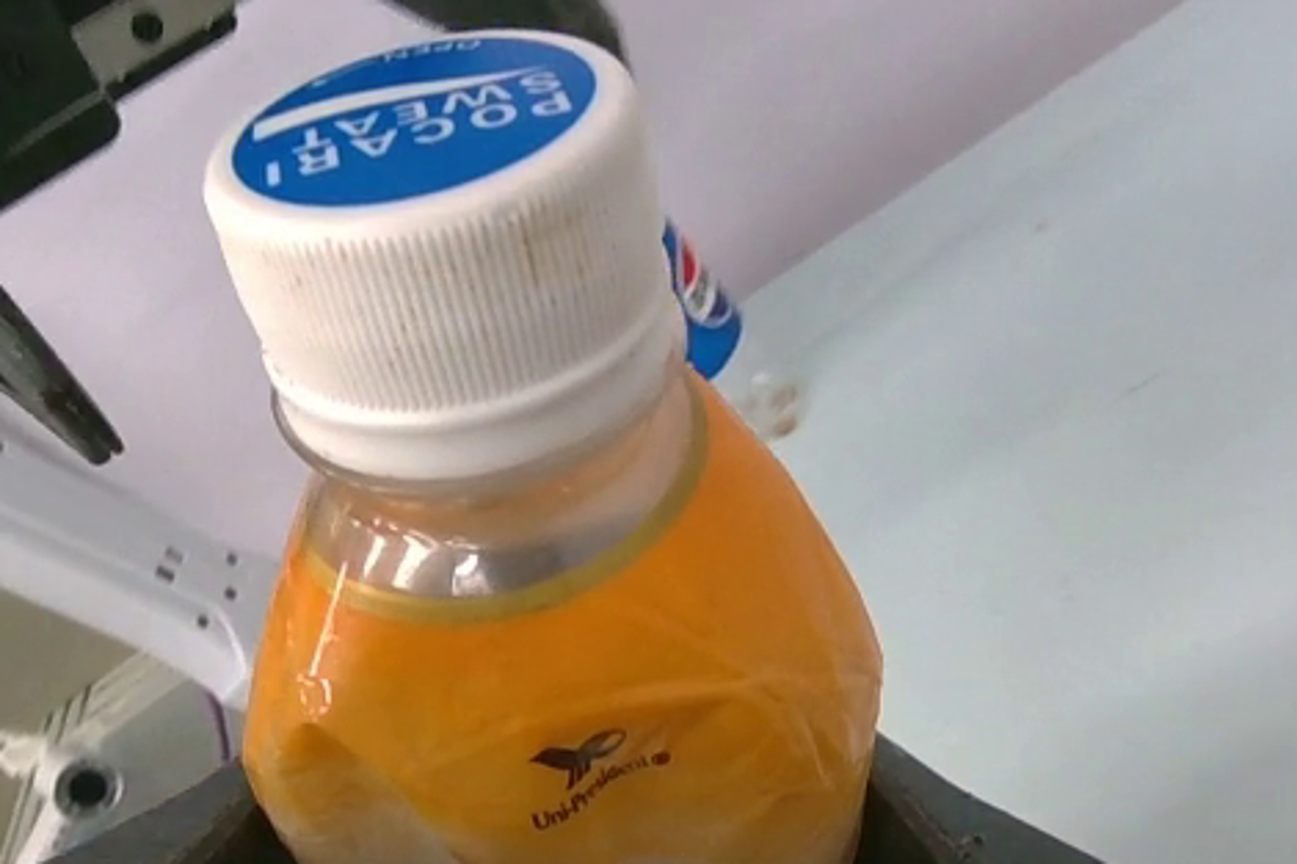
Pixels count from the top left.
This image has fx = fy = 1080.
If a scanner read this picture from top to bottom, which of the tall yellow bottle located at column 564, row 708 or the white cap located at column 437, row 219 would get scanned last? the tall yellow bottle
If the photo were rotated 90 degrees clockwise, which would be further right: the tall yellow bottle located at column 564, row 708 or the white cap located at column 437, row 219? the white cap
